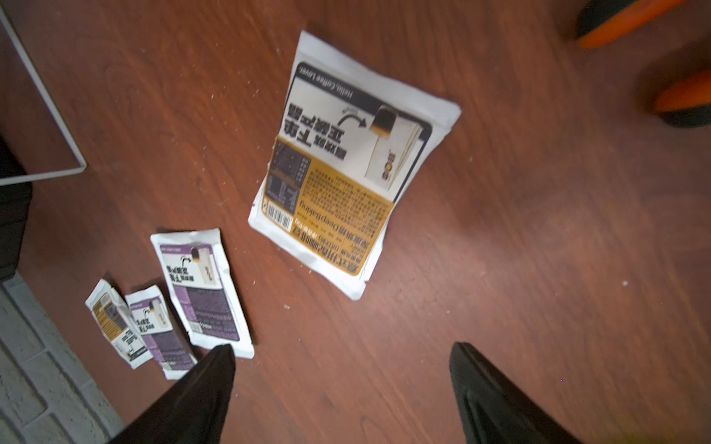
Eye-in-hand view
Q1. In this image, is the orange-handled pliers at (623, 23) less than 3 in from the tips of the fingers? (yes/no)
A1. no

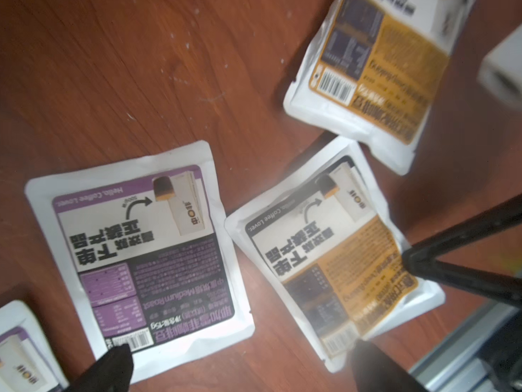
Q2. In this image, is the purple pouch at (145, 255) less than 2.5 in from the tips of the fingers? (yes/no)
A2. no

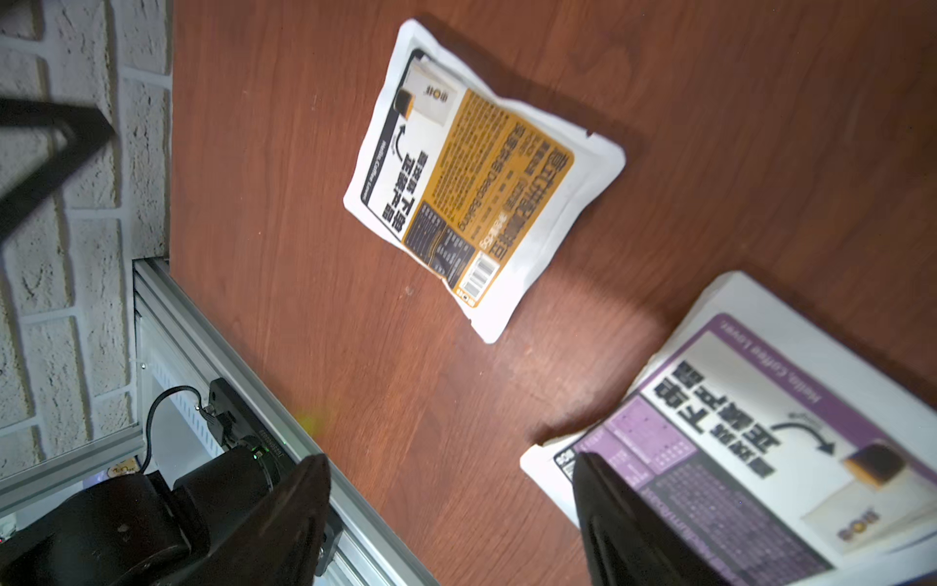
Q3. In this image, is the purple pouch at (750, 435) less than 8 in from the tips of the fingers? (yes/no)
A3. yes

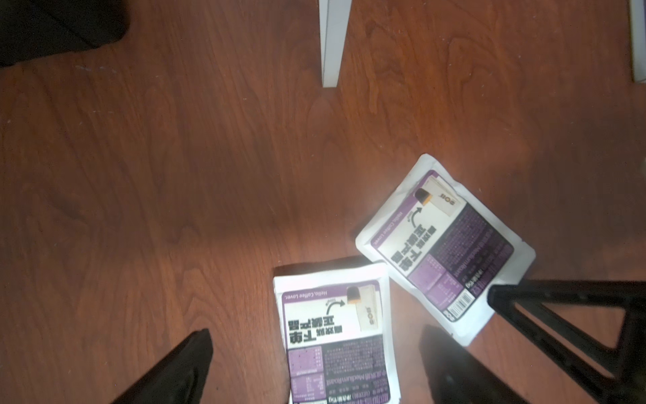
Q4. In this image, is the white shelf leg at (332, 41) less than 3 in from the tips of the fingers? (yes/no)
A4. no

